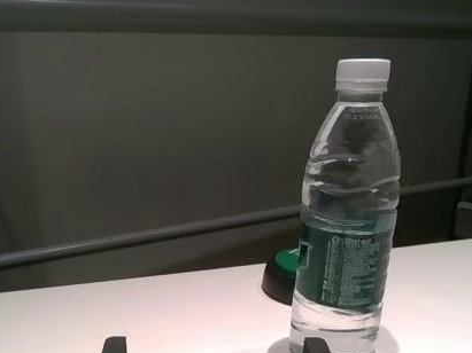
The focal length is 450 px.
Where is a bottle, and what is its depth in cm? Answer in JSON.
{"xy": [351, 171], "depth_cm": 27.3}
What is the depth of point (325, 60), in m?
1.01
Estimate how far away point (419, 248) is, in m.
0.57
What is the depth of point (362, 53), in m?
1.04
